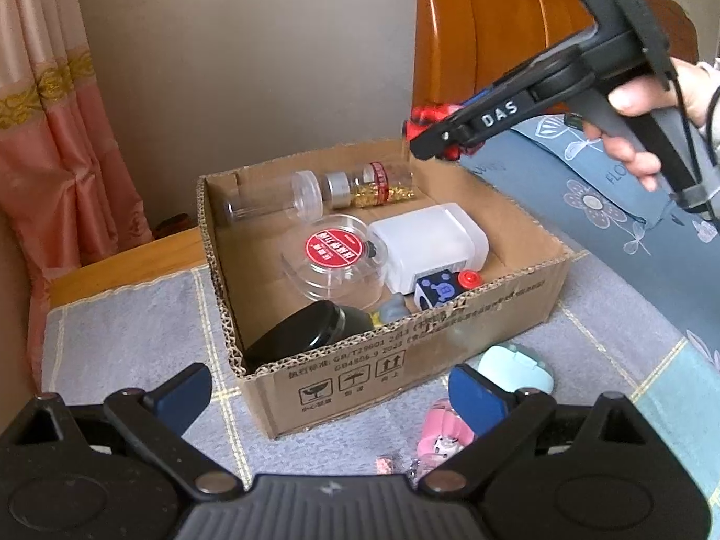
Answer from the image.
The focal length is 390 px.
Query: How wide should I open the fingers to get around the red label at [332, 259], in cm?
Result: That'd be about 5 cm.
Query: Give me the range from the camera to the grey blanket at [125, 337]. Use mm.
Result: Approximately 299 mm.
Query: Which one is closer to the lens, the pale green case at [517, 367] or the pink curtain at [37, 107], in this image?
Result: It's the pale green case.
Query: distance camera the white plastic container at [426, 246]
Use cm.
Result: Estimated at 30 cm.
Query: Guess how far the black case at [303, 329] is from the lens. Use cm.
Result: Looks like 22 cm.
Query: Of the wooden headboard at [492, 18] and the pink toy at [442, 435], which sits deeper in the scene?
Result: The wooden headboard, by depth.
